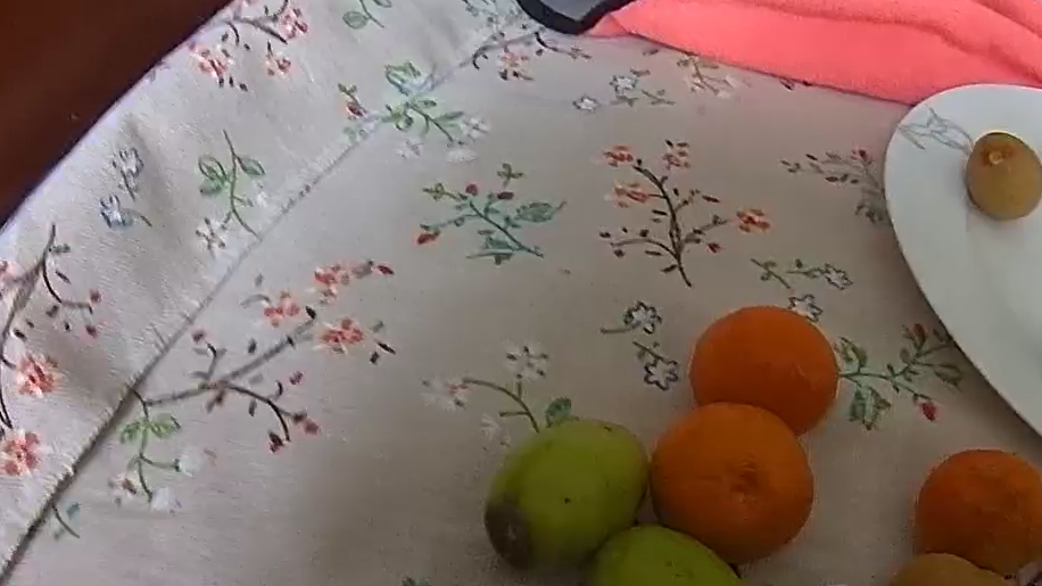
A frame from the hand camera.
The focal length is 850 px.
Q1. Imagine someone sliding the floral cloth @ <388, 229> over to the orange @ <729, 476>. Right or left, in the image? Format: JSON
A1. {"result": "right"}

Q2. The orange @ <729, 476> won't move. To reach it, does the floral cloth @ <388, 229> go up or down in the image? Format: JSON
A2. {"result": "down"}

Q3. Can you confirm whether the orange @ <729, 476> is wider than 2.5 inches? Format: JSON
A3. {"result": false}

